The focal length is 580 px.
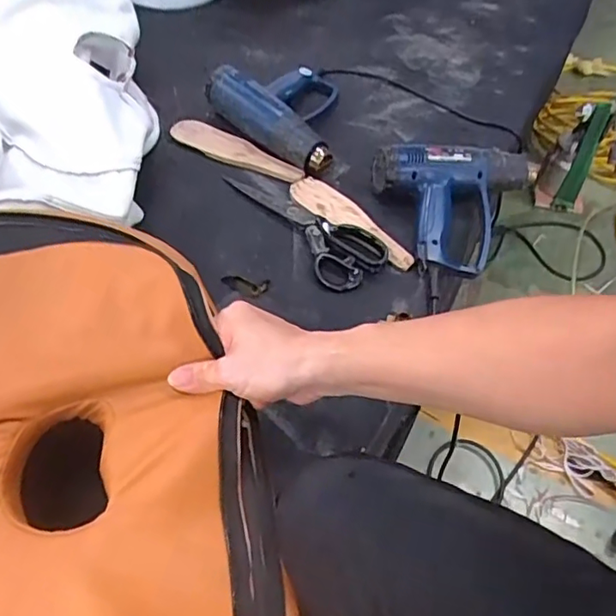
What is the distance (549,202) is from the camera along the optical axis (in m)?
1.326

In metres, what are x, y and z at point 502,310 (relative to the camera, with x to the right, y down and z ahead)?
(0.134, 0.001, 0.402)

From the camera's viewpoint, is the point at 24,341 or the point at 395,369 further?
the point at 24,341

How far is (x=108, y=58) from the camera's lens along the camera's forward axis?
88.3cm

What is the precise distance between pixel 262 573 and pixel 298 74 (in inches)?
34.73

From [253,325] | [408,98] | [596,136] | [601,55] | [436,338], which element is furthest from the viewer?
[601,55]

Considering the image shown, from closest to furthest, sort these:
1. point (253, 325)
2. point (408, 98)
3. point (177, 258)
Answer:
point (253, 325) → point (177, 258) → point (408, 98)

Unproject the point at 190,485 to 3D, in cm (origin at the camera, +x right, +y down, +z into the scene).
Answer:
(-8.8, 13.2, 43.5)

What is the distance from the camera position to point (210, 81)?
0.951 m

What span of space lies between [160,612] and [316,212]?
22.50 inches

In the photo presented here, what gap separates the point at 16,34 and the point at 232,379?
0.653 m

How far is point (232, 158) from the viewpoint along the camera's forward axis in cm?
88.3

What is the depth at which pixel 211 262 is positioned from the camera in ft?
2.492

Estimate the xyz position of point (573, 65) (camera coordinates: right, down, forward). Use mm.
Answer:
(692, -631, 1515)

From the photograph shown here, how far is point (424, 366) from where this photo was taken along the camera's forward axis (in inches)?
16.48

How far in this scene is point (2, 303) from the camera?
491 mm

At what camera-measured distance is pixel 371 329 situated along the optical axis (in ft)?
1.439

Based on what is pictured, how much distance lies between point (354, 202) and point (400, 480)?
503mm

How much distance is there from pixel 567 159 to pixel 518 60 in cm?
34.7

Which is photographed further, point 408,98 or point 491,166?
point 408,98

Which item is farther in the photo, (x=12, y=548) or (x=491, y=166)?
(x=491, y=166)

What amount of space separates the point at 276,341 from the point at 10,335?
22.2 cm

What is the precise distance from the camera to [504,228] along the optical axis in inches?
49.16
